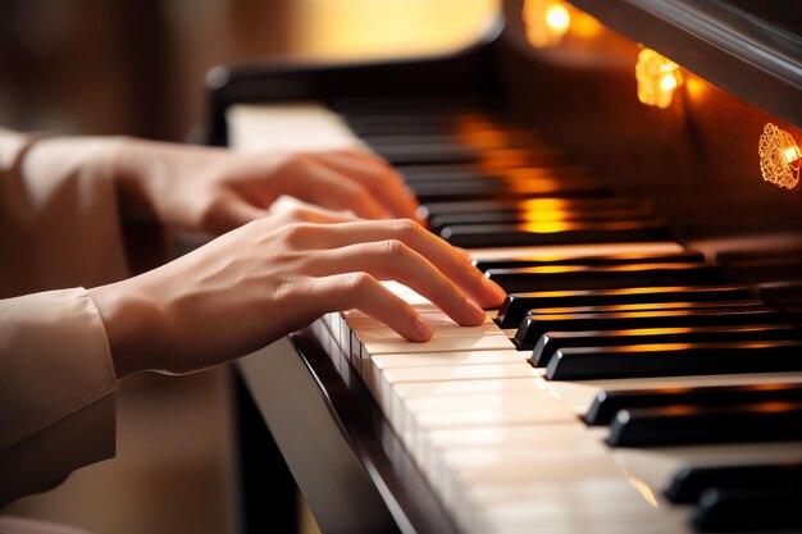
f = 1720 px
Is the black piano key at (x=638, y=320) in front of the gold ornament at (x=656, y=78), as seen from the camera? yep
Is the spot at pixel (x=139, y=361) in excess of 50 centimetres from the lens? yep
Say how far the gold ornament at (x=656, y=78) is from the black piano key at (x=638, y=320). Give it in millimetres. 146 millimetres
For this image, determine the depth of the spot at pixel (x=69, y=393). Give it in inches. 23.8 inches
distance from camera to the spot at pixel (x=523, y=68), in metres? 0.929 metres
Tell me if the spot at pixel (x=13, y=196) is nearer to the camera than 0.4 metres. nope
